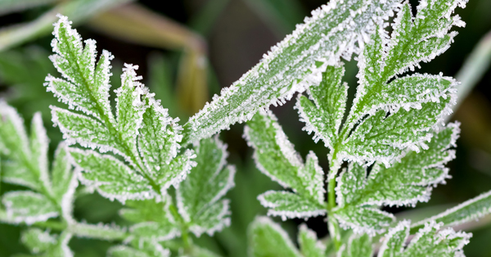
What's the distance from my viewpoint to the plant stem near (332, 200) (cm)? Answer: 14.6 cm
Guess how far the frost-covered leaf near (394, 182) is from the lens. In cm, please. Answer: 14.3 cm
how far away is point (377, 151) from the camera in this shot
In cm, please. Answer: 13.3 cm
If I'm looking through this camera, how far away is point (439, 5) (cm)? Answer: 12.7 cm
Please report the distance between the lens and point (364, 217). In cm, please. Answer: 14.3 cm
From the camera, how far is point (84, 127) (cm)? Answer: 14.0 cm
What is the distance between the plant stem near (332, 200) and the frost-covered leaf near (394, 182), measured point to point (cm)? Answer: 1.3 cm
